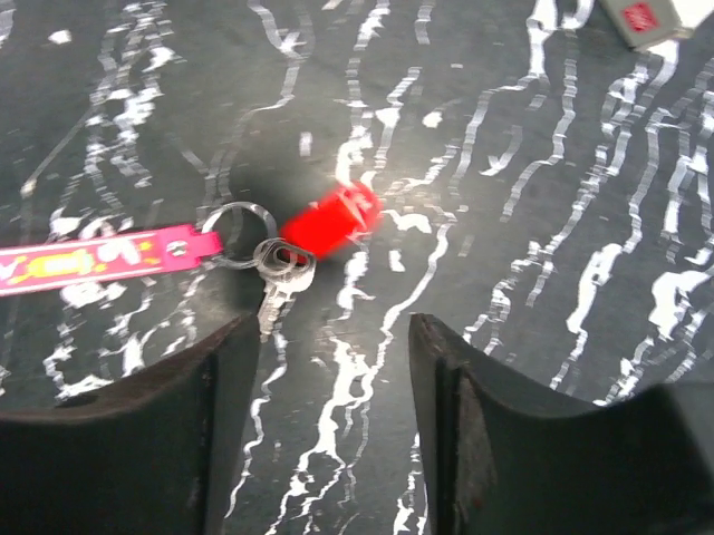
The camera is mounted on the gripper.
**Question:** Depth reading at the point at x=644, y=253?
**Answer:** Along the camera's viewing axis, the point at x=644, y=253 is 0.238 m out.

**Question:** Work out how far the point at x=136, y=473 is from the camera's viewpoint.
**Answer:** Looking through the camera, the point at x=136, y=473 is about 0.067 m away.

**Question:** What's the z-distance of the point at x=114, y=162 from the camera?
**Answer:** Looking through the camera, the point at x=114, y=162 is about 0.183 m away.

**Question:** the depth at the point at x=210, y=479?
**Answer:** The distance from the camera to the point at x=210, y=479 is 0.101 m.

**Question:** Compare the depth of the point at x=201, y=383 and the point at x=90, y=110. Which is farther?
**Answer:** Depth comparison of the point at x=201, y=383 and the point at x=90, y=110: the farther is the point at x=90, y=110.

